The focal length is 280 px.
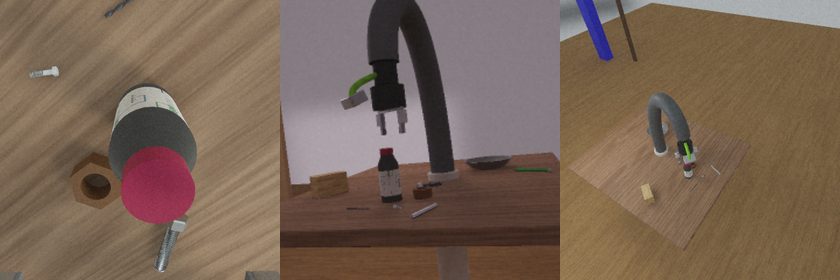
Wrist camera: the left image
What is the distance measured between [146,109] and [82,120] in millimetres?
95

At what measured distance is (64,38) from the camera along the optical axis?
201mm

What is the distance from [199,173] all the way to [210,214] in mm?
45

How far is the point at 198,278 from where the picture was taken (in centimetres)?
28.9

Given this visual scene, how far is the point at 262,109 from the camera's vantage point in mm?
224

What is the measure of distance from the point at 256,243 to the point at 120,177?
20.2 cm

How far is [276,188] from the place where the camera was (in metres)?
0.251

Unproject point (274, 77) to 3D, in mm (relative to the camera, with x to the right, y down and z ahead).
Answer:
(102, -47, 215)

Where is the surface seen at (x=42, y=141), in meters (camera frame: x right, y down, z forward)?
(-0.082, 0.001, 0.230)

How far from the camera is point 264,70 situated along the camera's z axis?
8.37 inches

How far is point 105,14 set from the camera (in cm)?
19.4

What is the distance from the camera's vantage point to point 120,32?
0.200 meters

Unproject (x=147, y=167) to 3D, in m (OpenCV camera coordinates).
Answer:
(0.003, 0.011, 0.108)

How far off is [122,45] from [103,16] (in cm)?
2.4

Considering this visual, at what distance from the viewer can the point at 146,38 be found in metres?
0.202

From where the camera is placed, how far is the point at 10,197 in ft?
0.820

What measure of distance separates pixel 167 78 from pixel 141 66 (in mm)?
22
